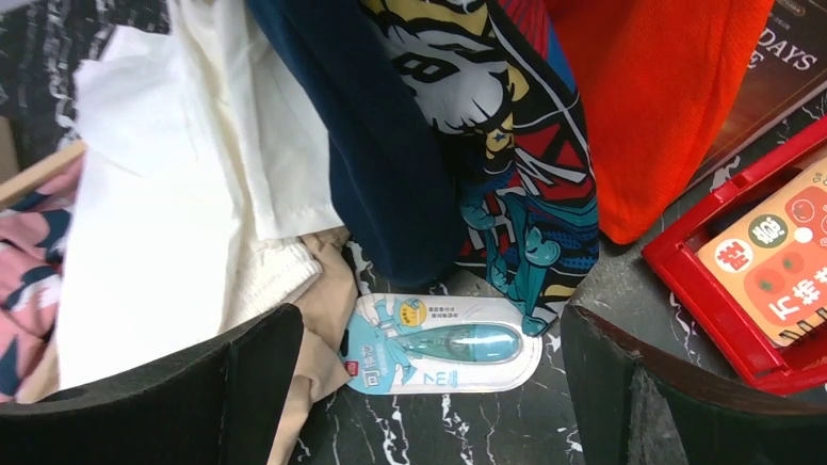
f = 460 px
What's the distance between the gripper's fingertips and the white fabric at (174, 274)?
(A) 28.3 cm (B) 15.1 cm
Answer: (A)
